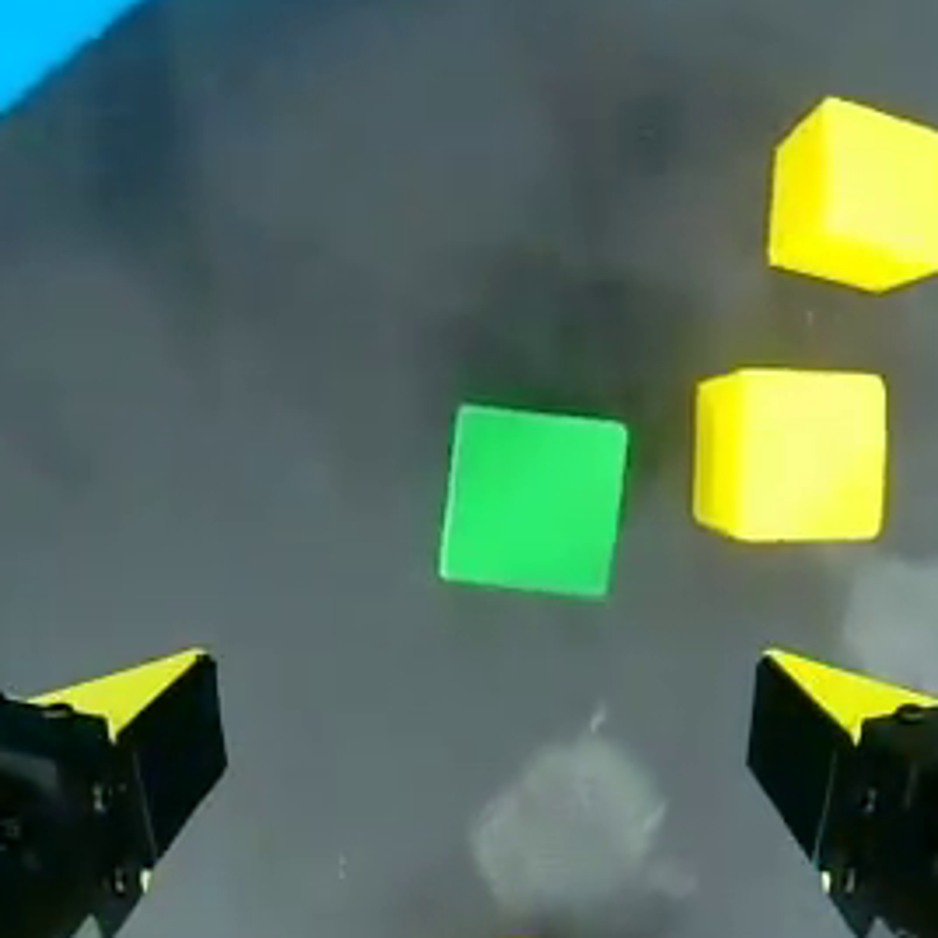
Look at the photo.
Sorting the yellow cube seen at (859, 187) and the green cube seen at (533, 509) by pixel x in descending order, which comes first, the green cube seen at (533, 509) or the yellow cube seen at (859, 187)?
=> the yellow cube
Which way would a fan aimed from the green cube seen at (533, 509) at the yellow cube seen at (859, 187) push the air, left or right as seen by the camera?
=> right
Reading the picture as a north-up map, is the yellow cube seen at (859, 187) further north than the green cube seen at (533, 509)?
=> yes
